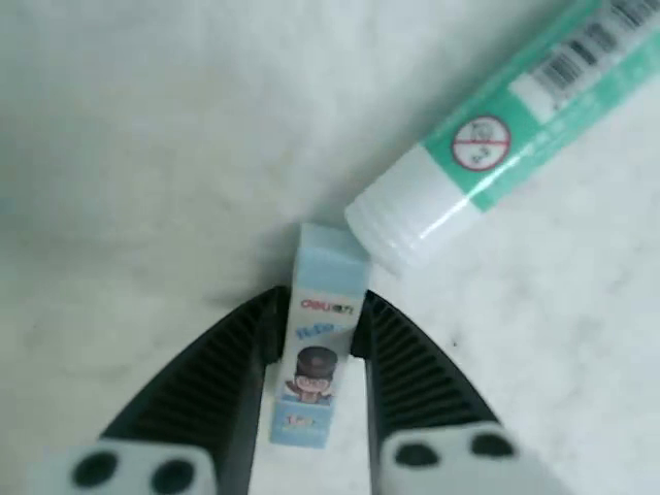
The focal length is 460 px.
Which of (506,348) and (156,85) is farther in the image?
(506,348)

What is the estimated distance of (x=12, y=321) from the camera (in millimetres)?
146

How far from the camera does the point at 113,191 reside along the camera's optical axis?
12.9 cm

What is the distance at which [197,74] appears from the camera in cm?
11.6

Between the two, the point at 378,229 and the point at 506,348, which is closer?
the point at 378,229

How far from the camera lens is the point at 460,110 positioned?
115mm

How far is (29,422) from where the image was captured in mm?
163

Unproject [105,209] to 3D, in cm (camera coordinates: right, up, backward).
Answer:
(-6.7, 1.1, -13.2)

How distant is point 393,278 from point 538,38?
3.14 inches

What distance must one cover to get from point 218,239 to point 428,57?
3.06 inches

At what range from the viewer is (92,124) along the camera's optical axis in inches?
4.77

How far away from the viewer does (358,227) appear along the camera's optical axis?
0.401 ft

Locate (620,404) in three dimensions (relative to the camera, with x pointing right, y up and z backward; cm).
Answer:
(10.7, -6.0, -17.8)

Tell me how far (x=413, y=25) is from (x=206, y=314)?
0.103 meters

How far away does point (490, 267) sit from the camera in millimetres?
152

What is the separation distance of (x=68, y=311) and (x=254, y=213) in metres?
0.068
